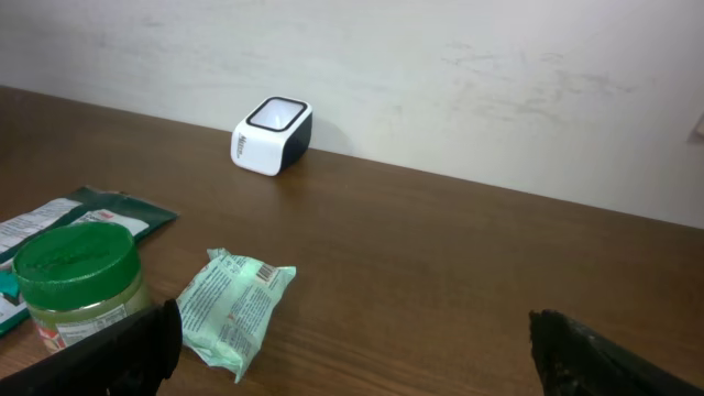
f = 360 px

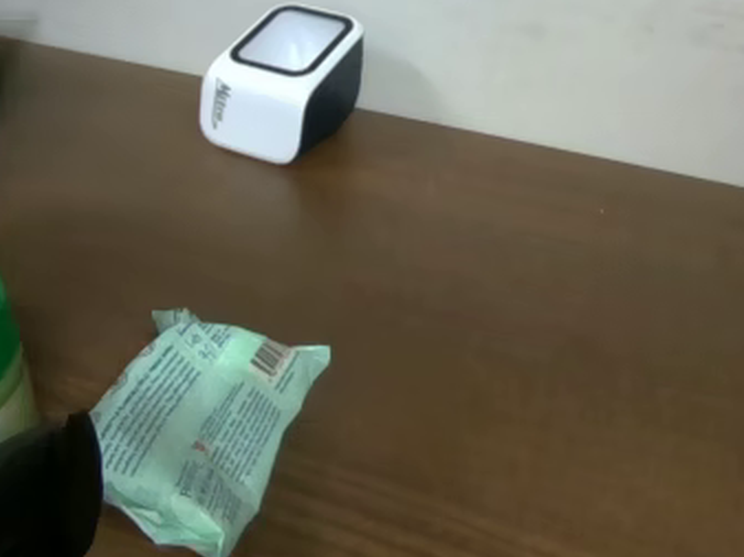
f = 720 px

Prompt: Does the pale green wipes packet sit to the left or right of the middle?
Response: left

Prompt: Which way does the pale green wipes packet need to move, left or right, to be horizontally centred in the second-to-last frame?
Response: right

